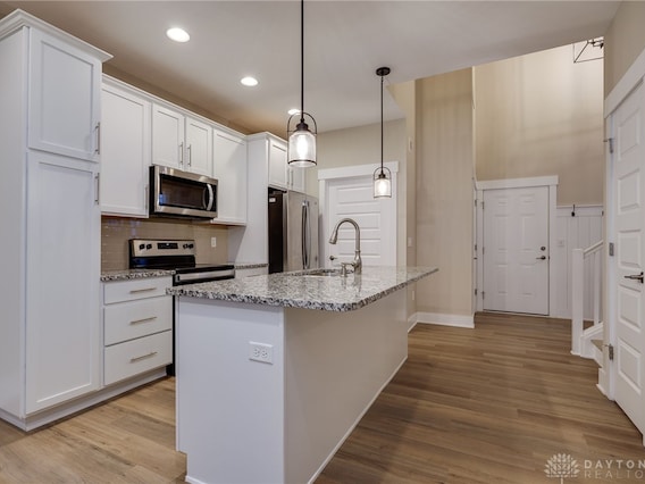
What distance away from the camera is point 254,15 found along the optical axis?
2422 mm

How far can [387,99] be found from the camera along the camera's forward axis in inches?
153

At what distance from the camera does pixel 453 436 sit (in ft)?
6.85

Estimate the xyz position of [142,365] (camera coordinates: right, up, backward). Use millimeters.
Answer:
(-1371, -937, -2661)

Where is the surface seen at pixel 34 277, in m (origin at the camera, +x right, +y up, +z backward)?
(-1.68, -0.21, -2.01)

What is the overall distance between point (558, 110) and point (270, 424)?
245 inches

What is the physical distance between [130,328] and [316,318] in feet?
5.47

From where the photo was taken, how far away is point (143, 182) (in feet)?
9.72

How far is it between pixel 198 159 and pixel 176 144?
0.28 metres

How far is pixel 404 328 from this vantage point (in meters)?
3.47

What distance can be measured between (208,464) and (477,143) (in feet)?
19.9

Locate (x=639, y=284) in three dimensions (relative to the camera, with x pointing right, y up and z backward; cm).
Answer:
(180, -24, -211)

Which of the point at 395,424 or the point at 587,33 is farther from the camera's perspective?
the point at 587,33

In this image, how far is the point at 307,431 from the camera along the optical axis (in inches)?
63.1

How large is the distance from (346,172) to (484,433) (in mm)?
3415

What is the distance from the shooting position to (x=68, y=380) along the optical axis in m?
2.19

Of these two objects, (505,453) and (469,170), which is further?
(469,170)

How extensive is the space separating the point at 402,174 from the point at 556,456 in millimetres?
3267

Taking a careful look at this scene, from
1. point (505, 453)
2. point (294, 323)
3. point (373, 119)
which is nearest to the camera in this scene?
point (294, 323)

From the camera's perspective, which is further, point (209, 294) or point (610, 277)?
point (610, 277)

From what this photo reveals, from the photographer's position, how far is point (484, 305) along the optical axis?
6037mm

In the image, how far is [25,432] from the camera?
2021mm

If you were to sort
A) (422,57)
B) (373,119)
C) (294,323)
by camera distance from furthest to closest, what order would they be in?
(373,119) → (422,57) → (294,323)
